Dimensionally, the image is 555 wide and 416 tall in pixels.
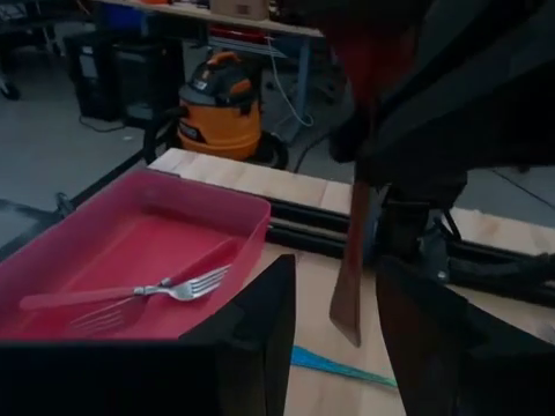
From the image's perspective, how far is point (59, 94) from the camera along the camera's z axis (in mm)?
3092

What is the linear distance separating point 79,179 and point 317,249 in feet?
6.65

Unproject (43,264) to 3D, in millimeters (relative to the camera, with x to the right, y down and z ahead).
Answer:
(-225, 54, 379)

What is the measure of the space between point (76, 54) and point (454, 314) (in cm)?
300.8

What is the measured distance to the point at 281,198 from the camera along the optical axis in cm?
57.3

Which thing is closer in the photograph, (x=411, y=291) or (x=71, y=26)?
(x=411, y=291)

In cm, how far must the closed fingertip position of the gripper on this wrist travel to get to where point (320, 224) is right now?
39.8

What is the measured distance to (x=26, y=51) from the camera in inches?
152.60

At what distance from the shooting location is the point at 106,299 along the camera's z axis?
389 mm

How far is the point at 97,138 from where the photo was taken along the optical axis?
2555mm

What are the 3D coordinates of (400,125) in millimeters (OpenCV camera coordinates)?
(28, -19, 82)

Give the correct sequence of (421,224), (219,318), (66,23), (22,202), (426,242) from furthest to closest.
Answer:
(66,23) > (22,202) > (426,242) > (421,224) > (219,318)

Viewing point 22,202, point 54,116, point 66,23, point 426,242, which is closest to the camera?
point 426,242

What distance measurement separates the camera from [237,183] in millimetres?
604

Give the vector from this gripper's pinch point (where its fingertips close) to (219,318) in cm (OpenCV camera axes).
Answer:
(-3.0, 0.0, -4.1)

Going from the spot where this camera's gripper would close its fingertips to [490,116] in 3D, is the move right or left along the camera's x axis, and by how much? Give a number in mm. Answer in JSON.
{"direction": "right", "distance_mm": 31}

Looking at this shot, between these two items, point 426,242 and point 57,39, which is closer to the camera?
point 426,242

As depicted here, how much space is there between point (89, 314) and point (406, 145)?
38.1 cm

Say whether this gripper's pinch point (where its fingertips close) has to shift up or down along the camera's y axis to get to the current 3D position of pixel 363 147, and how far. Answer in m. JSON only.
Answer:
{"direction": "up", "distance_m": 0.035}

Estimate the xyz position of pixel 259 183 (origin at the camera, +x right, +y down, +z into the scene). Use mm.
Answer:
(-27, -40, 607)

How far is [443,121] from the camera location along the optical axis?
0.08 meters

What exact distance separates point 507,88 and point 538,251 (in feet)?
1.76

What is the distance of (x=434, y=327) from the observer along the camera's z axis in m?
0.07

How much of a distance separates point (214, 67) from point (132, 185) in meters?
1.76

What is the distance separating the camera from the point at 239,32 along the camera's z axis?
3736mm

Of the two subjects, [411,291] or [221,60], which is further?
[221,60]

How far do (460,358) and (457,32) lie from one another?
76mm
